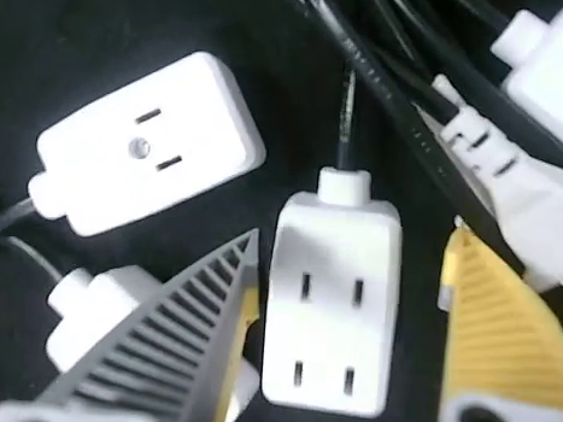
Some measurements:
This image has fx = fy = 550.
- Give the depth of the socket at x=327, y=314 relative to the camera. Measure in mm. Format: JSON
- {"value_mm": 126}
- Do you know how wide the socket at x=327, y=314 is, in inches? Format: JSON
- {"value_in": 1.2}
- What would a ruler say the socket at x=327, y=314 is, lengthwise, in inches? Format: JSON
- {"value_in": 2.2}
